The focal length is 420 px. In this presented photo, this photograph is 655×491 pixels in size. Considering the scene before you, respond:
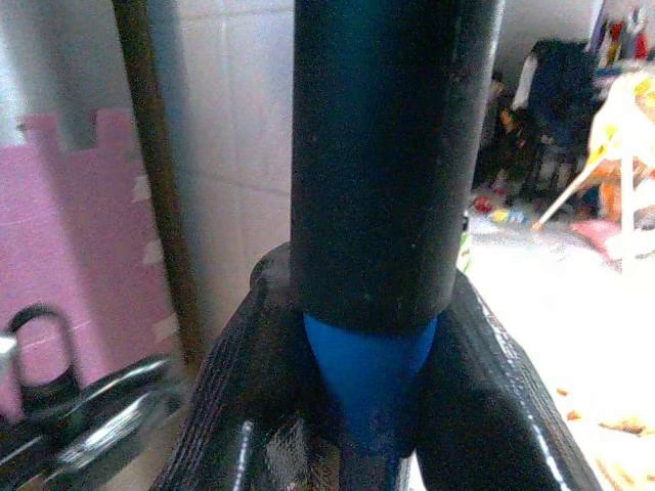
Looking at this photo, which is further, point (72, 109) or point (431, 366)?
point (72, 109)

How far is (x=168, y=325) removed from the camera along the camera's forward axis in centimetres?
66.8

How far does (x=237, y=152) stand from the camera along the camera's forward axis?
0.621 m

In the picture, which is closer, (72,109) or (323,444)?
(323,444)

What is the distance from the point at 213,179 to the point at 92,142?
193 mm

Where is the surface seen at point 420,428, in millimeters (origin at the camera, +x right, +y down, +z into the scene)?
(15, 30, 66)

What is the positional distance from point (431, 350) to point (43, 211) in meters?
0.554

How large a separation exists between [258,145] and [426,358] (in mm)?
558

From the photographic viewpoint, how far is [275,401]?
0.179ft

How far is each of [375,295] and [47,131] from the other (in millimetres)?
555

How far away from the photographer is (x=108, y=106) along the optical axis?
1.752 ft

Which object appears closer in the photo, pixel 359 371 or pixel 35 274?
pixel 359 371

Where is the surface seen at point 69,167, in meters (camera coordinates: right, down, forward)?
(-0.313, -0.086, 0.506)

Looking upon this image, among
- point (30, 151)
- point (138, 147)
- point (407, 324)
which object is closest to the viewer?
point (407, 324)

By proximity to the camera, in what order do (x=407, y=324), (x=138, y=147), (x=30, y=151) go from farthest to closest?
1. (x=138, y=147)
2. (x=30, y=151)
3. (x=407, y=324)

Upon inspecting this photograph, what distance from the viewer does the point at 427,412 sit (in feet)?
0.209

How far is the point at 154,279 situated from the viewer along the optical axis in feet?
2.062

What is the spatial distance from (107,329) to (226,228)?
233 millimetres

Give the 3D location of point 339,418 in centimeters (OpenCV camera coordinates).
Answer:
(0.2, 2.8, 6.5)

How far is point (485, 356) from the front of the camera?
0.193 ft

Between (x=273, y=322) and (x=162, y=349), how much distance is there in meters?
0.679

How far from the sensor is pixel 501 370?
0.057 metres

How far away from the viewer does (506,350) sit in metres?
0.061
